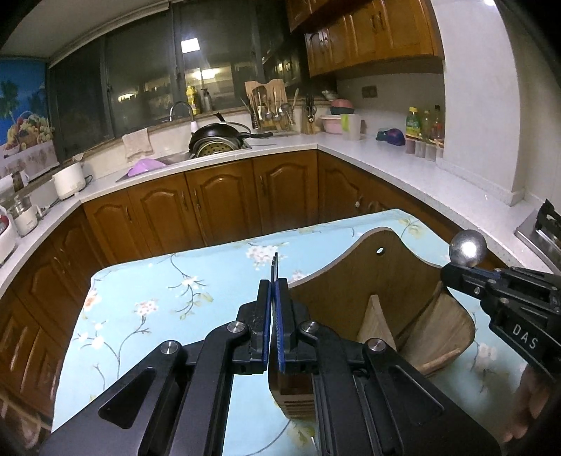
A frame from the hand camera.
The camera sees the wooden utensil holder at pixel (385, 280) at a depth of 13.3 cm.
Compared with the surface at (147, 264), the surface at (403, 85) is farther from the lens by 46.4 cm.
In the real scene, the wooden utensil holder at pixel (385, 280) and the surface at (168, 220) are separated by 117.4 cm, point to point.
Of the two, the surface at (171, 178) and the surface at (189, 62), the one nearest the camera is the surface at (171, 178).
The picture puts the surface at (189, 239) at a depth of 120.3 cm.
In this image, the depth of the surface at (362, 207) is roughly 81.0 cm.
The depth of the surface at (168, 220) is 111.1 cm.
